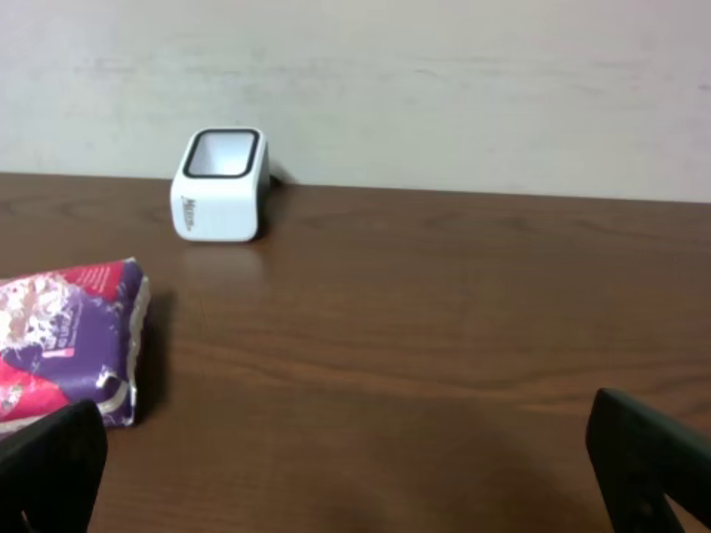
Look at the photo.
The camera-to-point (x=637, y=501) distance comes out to 0.085 m.
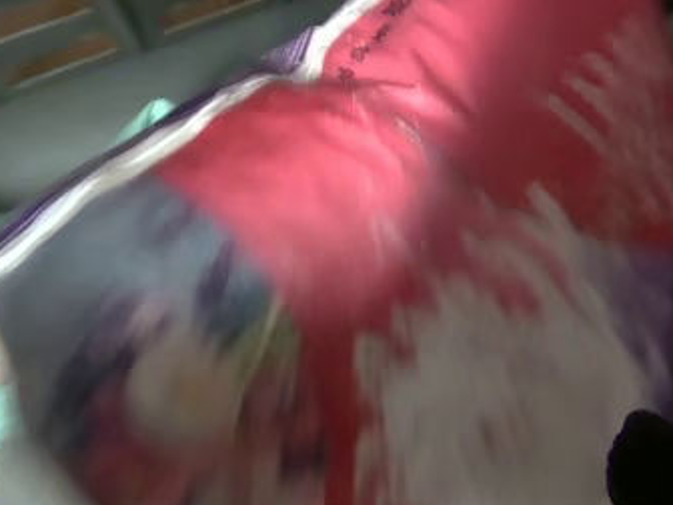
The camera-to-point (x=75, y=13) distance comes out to 0.129 m.
